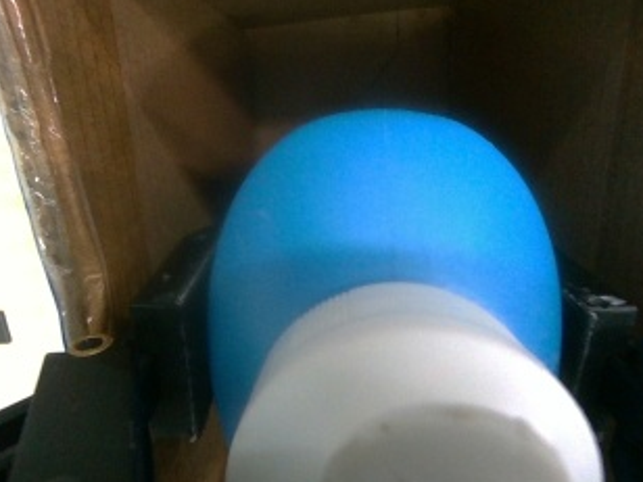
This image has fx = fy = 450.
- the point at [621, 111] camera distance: 0.091 m.
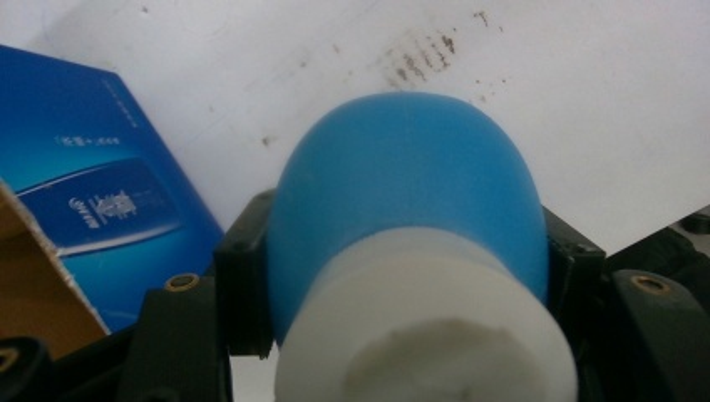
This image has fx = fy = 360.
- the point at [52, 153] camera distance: 0.222 m.
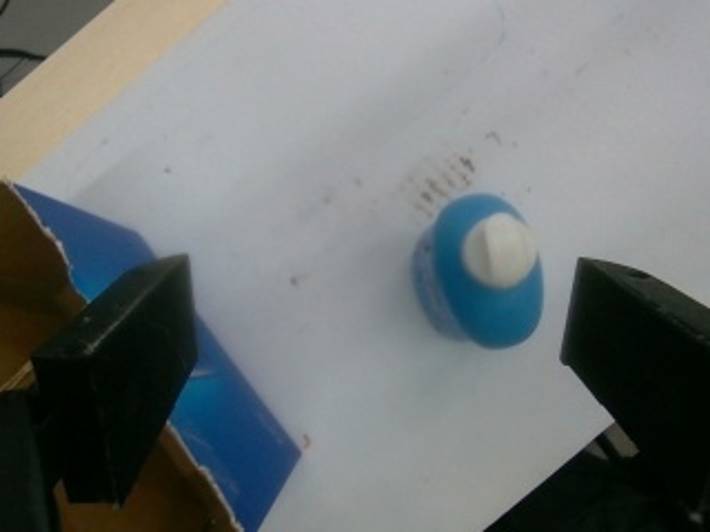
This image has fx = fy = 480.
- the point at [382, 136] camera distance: 0.426 m.
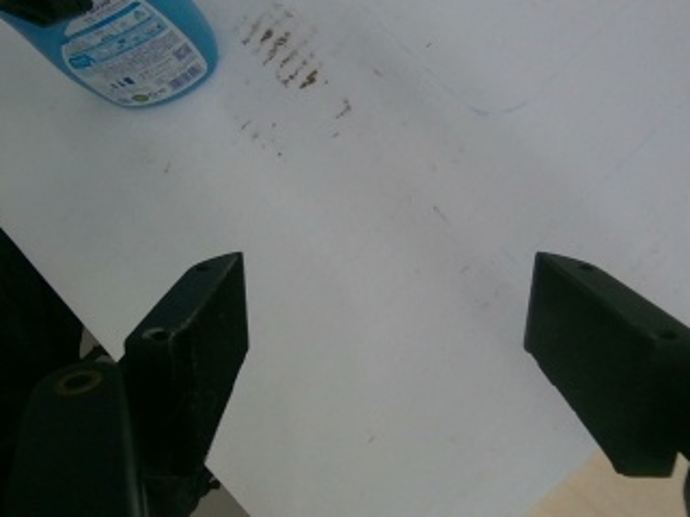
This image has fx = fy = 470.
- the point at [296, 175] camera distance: 0.325 m.
